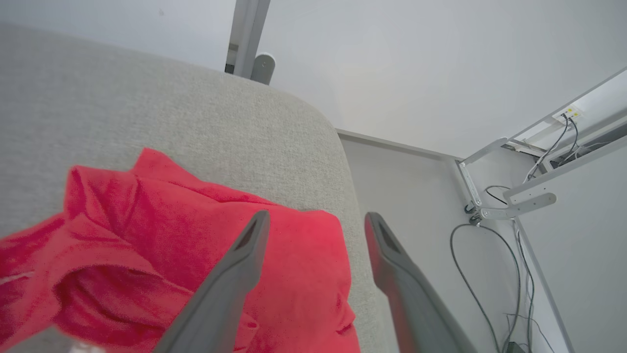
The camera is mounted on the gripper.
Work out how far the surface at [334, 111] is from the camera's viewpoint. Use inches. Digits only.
28.8

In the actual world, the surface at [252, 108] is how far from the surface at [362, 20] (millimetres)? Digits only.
358

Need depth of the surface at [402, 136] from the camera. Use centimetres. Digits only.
90.4

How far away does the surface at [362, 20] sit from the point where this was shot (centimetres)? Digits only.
50.3

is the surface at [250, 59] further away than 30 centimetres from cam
Yep.

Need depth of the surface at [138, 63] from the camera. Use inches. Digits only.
10.5

